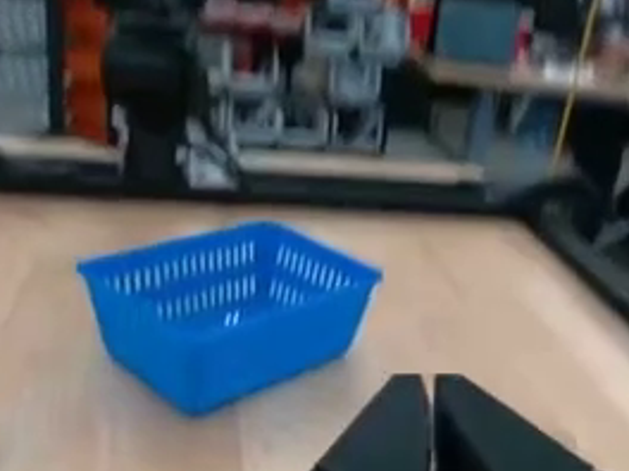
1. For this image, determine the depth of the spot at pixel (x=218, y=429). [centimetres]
40.7
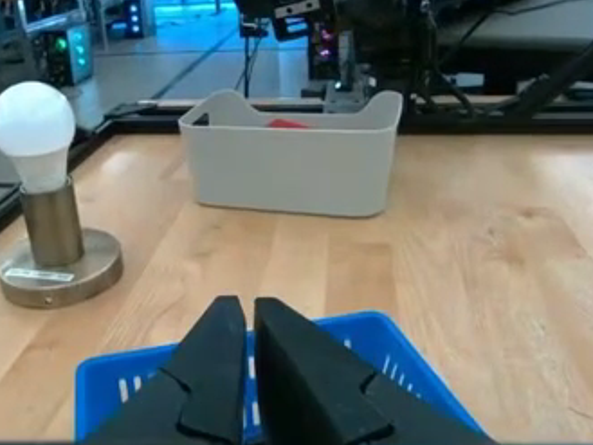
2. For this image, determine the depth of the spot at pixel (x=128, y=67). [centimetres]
494.2
